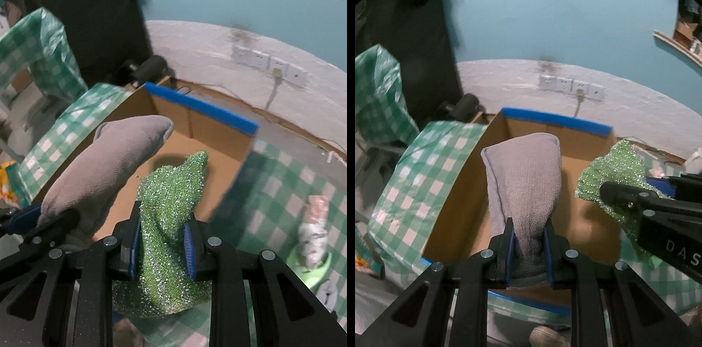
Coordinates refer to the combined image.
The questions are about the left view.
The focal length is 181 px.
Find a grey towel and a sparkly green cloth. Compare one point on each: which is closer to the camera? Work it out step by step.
Grey towel: at (111, 171), depth ~ 16.4 cm
Sparkly green cloth: at (172, 206), depth ~ 11.1 cm
Compare the depths: 11.1 < 16.4
Closer to the camera: sparkly green cloth
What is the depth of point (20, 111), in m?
1.491
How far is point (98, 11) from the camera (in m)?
0.567
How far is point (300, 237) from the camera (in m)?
0.216
